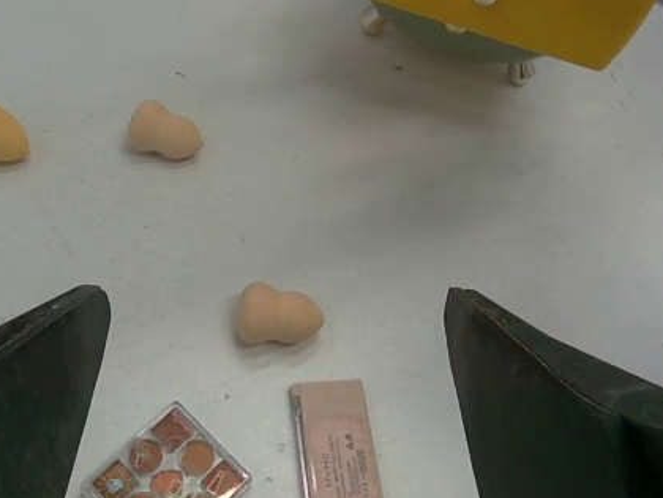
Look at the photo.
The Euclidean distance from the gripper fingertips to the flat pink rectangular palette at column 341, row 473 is 24.4 centimeters.
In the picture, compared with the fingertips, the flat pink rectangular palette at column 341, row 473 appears lower.
